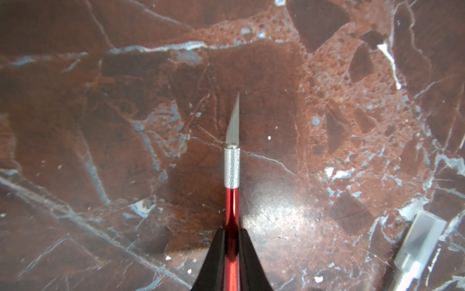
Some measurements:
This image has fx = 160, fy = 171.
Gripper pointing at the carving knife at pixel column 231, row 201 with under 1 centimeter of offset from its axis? No
